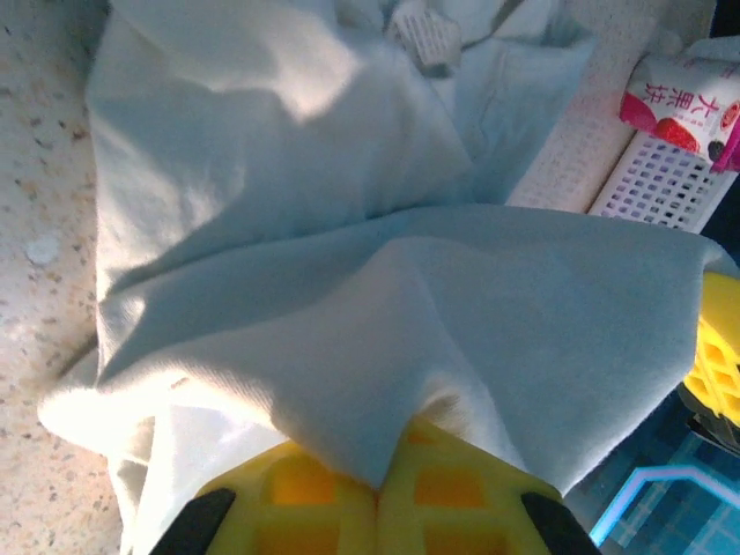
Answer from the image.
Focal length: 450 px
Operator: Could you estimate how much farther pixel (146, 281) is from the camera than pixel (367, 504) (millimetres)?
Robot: 71mm
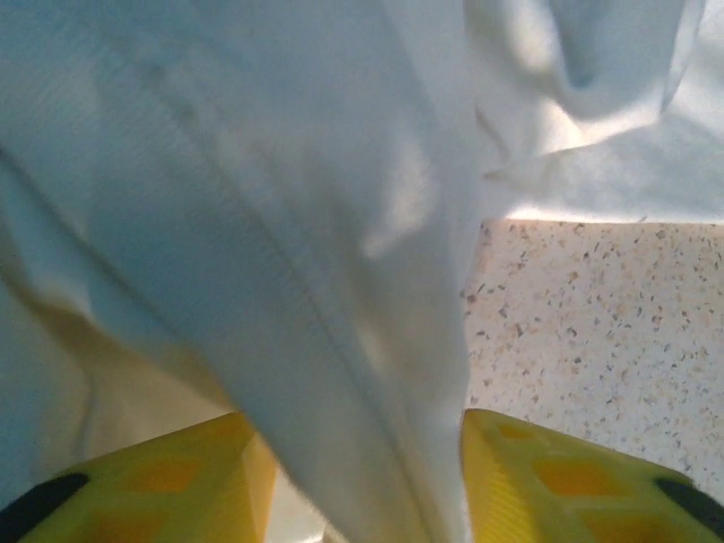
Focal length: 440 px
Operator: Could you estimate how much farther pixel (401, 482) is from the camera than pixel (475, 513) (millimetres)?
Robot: 21mm
